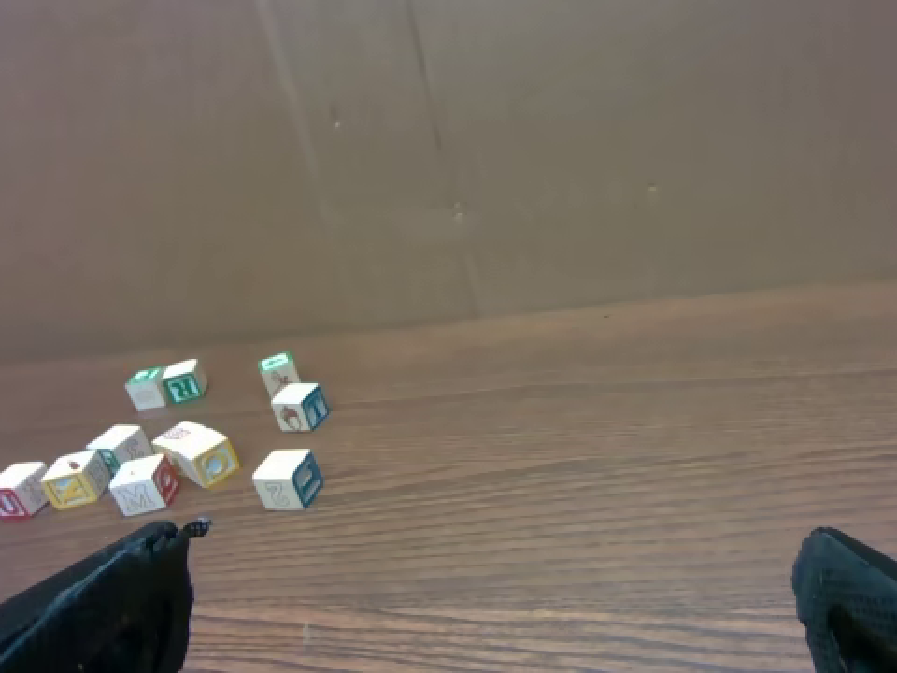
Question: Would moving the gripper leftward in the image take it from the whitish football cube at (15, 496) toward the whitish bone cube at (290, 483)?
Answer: no

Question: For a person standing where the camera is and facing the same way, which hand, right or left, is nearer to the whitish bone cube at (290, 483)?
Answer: left

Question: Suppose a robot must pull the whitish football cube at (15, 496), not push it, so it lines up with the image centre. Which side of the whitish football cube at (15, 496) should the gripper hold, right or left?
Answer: right

